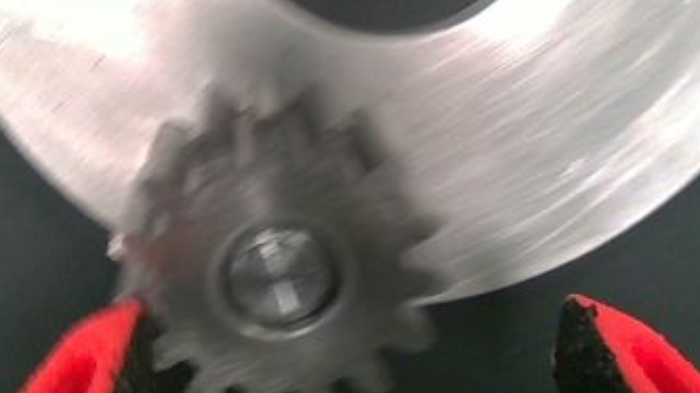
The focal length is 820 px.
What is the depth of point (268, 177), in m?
0.098
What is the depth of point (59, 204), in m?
0.131
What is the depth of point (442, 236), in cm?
12.9
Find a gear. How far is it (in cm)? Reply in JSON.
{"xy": [270, 232], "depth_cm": 10.0}
